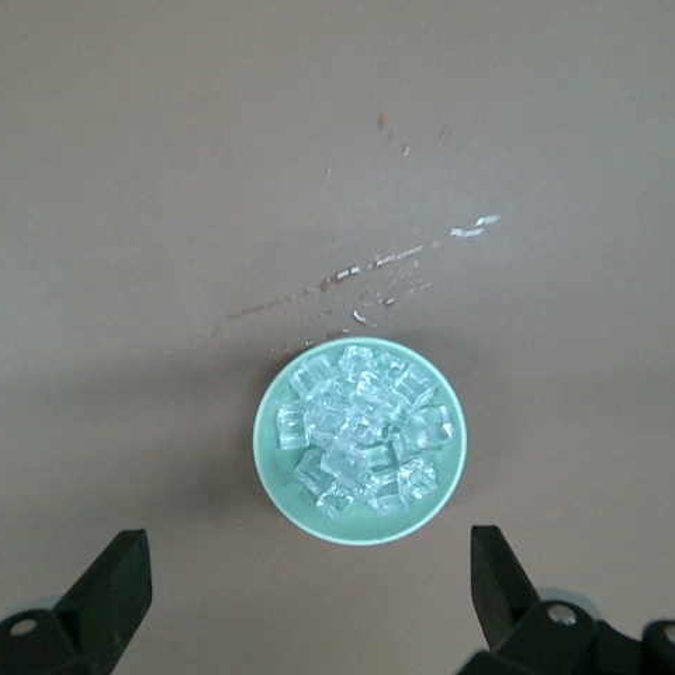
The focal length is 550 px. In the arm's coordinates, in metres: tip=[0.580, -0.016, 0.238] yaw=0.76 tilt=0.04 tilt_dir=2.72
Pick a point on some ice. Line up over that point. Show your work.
Ice: pixel (291, 415)
Spot straight below the gripper: (332, 409)
Gap right in the image ≈ -0.026 m
Gap up in the image ≈ -0.003 m
Image right, in the arm's axes = (cos(yaw), sin(yaw)) = (cos(0.76), sin(0.76)) = (0.725, 0.689)
Image up, in the arm's axes = (-sin(yaw), cos(yaw)) = (-0.689, 0.725)
Move = gap right * image right + gap up * image up = -0.026 * (0.725, 0.689) + (-0.003) * (-0.689, 0.725) = (-0.017, -0.020) m
Target = tip + move = (0.580, -0.016) + (-0.017, -0.020) = (0.563, -0.036) m
Length of the move = sqrt((-0.017)^2 + (-0.020)^2) = 0.026 m
Lined up to begin with (within 0.02 m)? 0.026 >= 0.02, so no
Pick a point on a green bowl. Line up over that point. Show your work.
Green bowl: pixel (360, 526)
Spot straight below the gripper: (332, 409)
Gap right in the image ≈ 0.018 m
Gap up in the image ≈ -0.079 m
Image right, in the arm's axes = (cos(yaw), sin(yaw)) = (cos(0.76), sin(0.76)) = (0.725, 0.689)
Image up, in the arm's axes = (-sin(yaw), cos(yaw)) = (-0.689, 0.725)
Move = gap right * image right + gap up * image up = 0.018 * (0.725, 0.689) + (-0.079) * (-0.689, 0.725) = (0.067, -0.045) m
Target = tip + move = (0.580, -0.016) + (0.067, -0.045) = (0.647, -0.061) m
Length of the move = sqrt(0.067^2 + (-0.045)^2) = 0.081 m
Lined up to begin with (within 0.02 m)? 0.081 >= 0.02, so no
